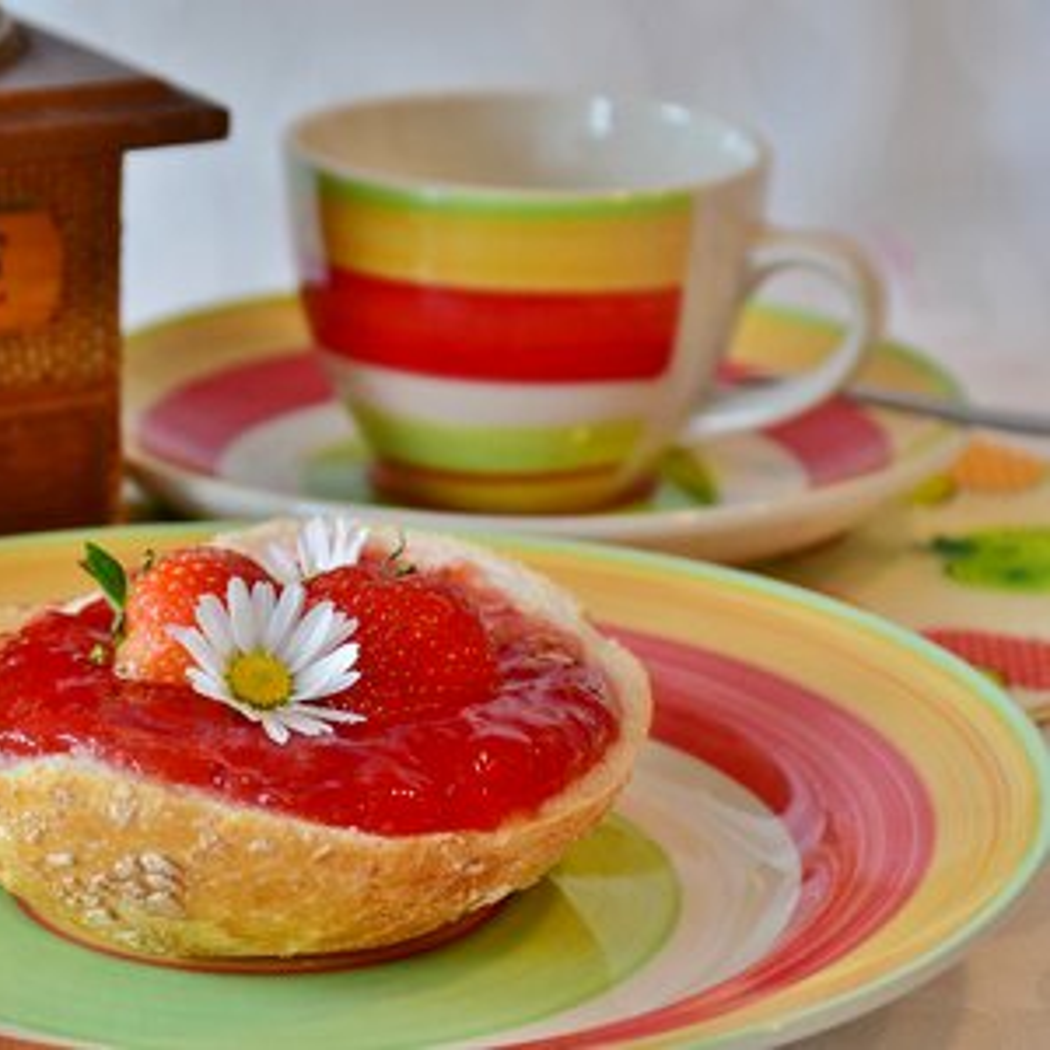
The overall length of the striped plate near x=708, y=495 works out to 14 cm.
The true width of the sliced strawberry near x=407, y=642 is 3 cm.
Seen from the camera, the sliced strawberry near x=407, y=642 lies at a depth of 62 cm.
The true width of the striped ceramic cup is 10 cm.
Checking the striped plate near x=708, y=495 against the fruit tart, the farther from the camera turns out to be the striped plate.
